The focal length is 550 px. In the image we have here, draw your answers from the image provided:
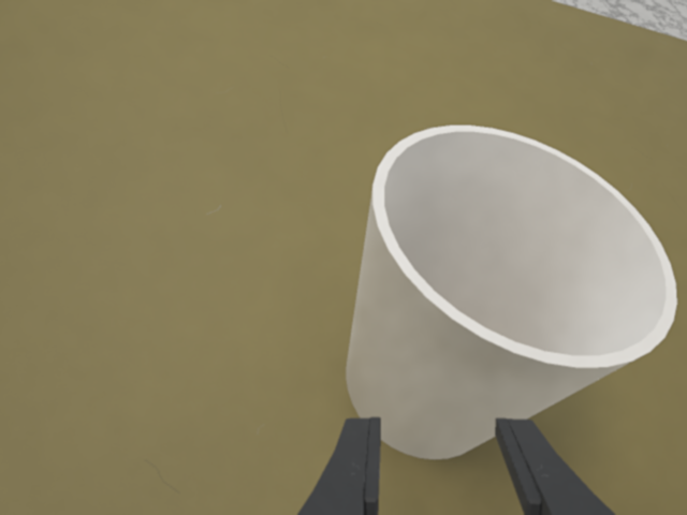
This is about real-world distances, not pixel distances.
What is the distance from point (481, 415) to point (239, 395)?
87 mm

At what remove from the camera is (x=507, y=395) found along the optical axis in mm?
137

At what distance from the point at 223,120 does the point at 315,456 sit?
18.3cm

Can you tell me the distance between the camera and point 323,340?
21.7 cm

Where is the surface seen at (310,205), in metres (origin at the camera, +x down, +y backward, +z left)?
(-0.025, -0.265, 0.016)

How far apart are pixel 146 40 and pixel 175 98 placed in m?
0.056

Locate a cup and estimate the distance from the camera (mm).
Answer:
[503,271], 204 mm

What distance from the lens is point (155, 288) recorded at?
216mm

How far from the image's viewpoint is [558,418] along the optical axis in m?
0.217

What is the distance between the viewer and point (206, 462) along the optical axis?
0.178 metres

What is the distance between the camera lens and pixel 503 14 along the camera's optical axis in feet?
1.559

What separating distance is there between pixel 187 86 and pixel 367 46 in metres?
0.138

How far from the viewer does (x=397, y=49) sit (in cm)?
38.7

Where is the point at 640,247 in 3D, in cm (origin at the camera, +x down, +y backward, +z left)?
(-0.3, -16.0, -8.9)

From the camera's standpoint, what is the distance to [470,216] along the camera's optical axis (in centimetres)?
19.6
